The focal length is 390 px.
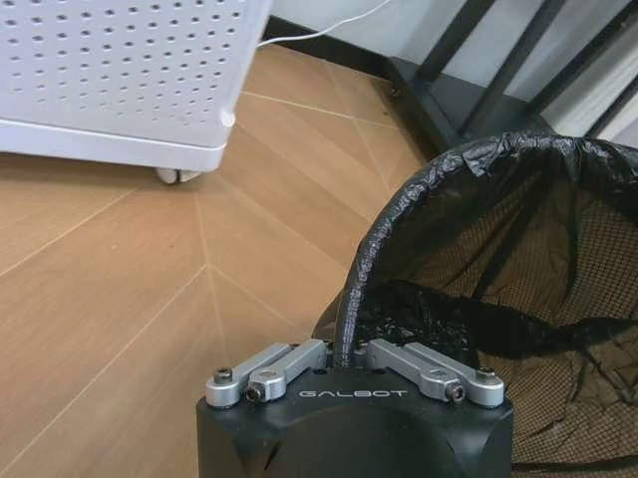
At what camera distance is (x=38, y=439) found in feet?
1.085

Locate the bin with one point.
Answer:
(497, 249)

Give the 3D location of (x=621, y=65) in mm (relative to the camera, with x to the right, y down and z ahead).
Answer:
(925, -550, 1199)

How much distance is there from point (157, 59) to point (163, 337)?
0.935 feet

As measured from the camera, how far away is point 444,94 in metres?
1.041

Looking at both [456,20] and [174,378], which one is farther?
[456,20]

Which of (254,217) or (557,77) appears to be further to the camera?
(557,77)

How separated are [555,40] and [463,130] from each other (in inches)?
25.04

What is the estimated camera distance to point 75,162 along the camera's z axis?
50.3 cm

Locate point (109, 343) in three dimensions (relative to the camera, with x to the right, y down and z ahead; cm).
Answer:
(-21.6, 10.1, 40.0)

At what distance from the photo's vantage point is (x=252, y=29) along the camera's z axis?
38.2 centimetres

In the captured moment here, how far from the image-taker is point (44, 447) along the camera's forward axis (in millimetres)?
329

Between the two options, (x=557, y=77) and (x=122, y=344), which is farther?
(x=557, y=77)

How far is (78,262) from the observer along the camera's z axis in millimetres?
434

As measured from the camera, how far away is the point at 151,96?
0.402m

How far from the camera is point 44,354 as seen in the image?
368 millimetres

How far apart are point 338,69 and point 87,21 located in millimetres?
802

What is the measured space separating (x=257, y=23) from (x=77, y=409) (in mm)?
401
